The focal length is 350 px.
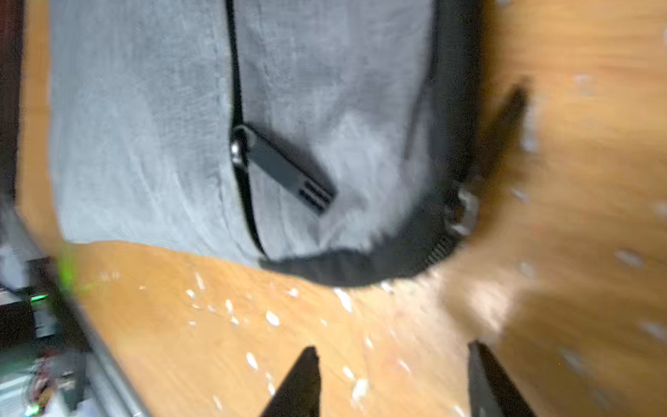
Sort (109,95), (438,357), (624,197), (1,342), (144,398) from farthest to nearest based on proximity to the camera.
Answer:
(1,342) → (144,398) → (109,95) → (438,357) → (624,197)

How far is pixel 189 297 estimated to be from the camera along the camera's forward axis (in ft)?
0.766

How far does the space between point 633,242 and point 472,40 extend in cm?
6.4

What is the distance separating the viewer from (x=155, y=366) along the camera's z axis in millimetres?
275

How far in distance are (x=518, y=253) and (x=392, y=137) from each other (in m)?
0.048

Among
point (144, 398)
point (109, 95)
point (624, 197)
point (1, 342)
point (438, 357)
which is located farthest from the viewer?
point (1, 342)

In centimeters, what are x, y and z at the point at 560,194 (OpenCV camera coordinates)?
(6.1, -0.3, 8.7)

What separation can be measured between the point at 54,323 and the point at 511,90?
465 millimetres

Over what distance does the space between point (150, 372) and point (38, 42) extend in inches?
16.61

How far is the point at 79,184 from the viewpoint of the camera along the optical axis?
0.196m

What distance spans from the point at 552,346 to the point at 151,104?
0.151 meters

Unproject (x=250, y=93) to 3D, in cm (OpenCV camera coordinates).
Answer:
(-2.4, -3.3, 10.9)

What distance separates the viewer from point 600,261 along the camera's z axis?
83 mm

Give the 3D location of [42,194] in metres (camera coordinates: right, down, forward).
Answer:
(-0.348, -0.021, 0.479)

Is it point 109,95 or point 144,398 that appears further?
point 144,398

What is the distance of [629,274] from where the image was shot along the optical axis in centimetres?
7.9

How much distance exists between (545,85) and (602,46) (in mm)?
15

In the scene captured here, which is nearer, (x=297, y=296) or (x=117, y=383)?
(x=297, y=296)

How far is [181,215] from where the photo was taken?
0.136m

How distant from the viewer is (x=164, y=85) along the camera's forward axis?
0.130 m

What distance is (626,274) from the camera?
3.12 inches

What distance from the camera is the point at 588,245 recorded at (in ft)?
0.275

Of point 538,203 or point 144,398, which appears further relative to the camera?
point 144,398
